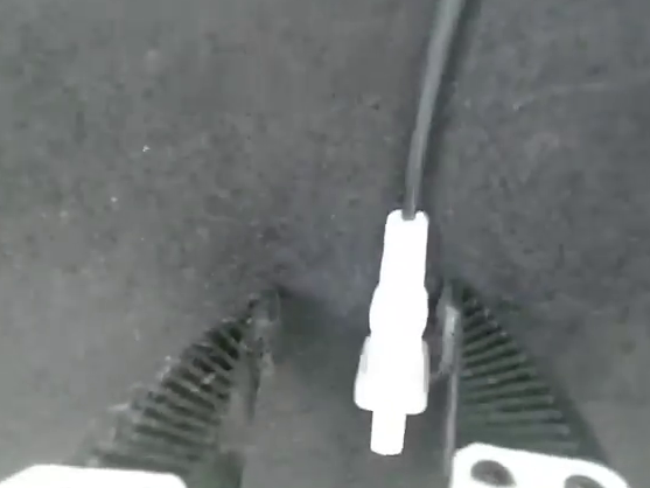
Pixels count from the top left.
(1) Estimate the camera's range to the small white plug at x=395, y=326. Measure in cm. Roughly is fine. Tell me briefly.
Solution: The depth of the small white plug at x=395, y=326 is 11 cm.
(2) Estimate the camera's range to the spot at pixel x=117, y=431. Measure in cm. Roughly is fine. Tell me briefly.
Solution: The depth of the spot at pixel x=117, y=431 is 9 cm.
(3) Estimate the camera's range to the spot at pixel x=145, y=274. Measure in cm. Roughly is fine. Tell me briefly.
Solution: The depth of the spot at pixel x=145, y=274 is 13 cm.
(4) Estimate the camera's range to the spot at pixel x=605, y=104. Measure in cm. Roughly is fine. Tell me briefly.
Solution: The depth of the spot at pixel x=605, y=104 is 10 cm.
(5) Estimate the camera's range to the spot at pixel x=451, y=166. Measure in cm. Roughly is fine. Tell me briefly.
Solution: The depth of the spot at pixel x=451, y=166 is 11 cm.
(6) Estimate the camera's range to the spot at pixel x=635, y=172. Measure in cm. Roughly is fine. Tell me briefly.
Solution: The depth of the spot at pixel x=635, y=172 is 10 cm.
